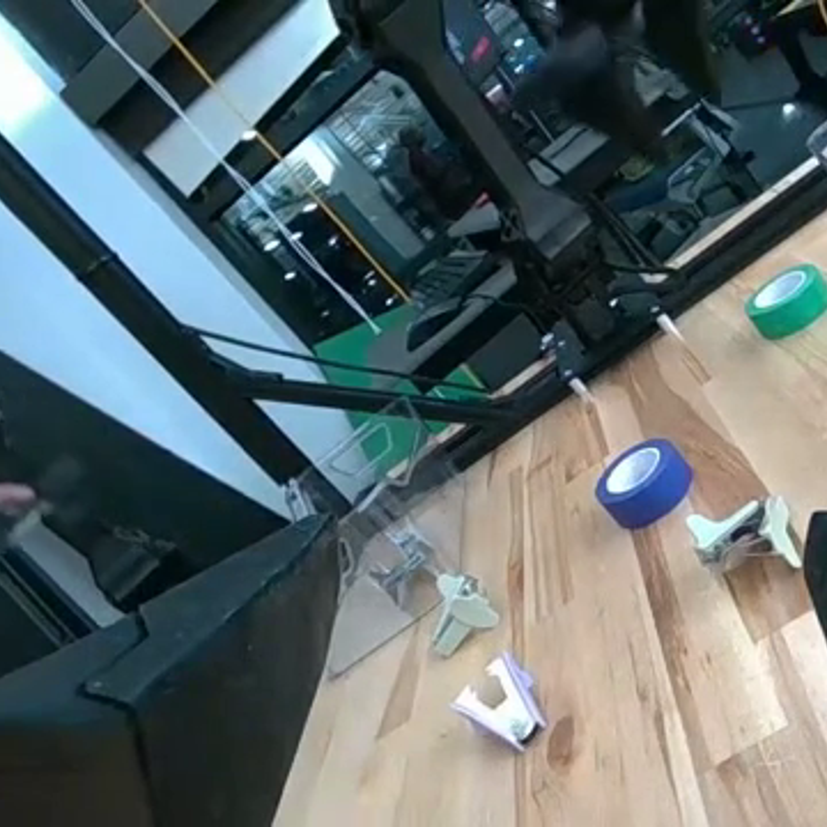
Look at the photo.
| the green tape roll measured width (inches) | 2 |
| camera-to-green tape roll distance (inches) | 22 |
